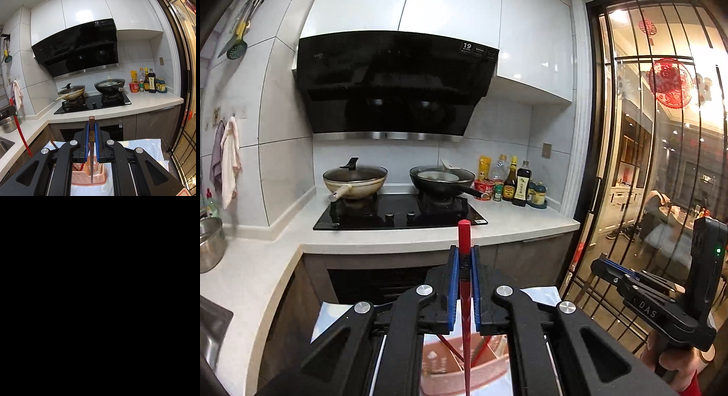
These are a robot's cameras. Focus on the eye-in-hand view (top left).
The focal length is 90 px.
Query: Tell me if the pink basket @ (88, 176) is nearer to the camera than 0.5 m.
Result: yes
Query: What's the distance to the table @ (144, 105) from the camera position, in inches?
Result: ~27.2 in
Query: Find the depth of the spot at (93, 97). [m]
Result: ~1.124 m
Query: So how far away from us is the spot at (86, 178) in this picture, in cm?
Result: ~22.1 cm
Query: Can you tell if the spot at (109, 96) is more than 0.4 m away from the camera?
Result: yes
